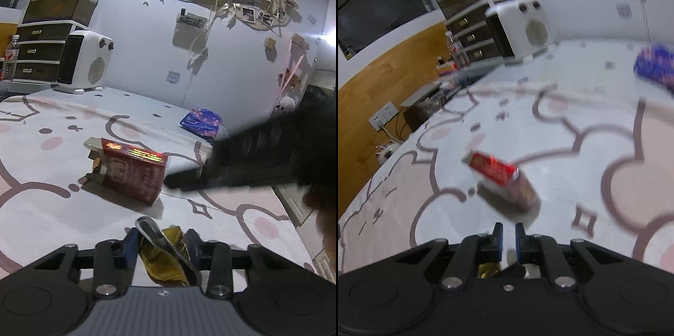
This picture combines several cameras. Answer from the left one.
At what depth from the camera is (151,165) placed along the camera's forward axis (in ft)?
0.610

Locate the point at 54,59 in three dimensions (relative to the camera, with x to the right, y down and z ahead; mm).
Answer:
(-454, -462, 600)

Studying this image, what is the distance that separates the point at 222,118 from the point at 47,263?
958mm

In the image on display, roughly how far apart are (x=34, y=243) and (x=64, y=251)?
0.066 m

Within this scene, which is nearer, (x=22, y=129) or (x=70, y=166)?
(x=70, y=166)

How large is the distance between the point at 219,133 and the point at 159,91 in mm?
484

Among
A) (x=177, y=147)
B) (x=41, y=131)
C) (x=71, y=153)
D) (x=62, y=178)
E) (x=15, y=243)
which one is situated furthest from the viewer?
(x=177, y=147)

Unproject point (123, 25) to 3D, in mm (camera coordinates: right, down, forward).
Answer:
(-203, -698, 725)

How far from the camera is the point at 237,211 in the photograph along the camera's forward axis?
25.4cm

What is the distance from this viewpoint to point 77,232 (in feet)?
0.474

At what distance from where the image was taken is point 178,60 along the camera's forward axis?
80.6cm

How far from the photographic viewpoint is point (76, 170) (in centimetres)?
21.8

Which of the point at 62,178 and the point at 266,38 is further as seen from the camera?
the point at 266,38

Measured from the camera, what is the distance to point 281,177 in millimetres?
86

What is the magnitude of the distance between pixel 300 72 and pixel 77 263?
1157 millimetres

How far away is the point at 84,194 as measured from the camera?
0.615 feet

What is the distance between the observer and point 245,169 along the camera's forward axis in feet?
0.308

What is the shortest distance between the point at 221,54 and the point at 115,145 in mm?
843

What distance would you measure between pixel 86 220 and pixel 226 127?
901mm

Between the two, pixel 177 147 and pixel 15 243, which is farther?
pixel 177 147

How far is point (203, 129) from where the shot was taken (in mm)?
520

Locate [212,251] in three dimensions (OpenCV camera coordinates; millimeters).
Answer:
(24, 43, 93)

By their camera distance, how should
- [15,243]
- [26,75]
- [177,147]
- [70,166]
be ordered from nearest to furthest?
1. [15,243]
2. [70,166]
3. [177,147]
4. [26,75]
